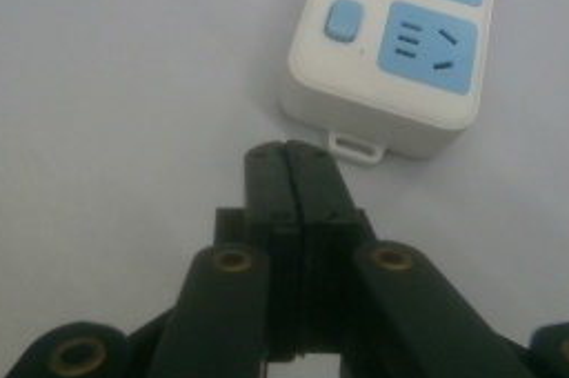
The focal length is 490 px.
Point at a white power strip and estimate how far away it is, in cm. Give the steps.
Location: (390, 36)
Opposite edges: (306, 6), (487, 30)
Span in the image = √((487 - 306)² + (30 - 6)²) = 183 px
Real span ≈ 7.0 cm
Distance = focal length × real span / span in the image = 490 × 7.0 / 183 = 18.7 cm
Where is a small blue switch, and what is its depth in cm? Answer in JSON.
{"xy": [345, 16], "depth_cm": 18.3}
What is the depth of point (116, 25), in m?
0.211
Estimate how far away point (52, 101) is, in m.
0.195
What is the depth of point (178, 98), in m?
0.199
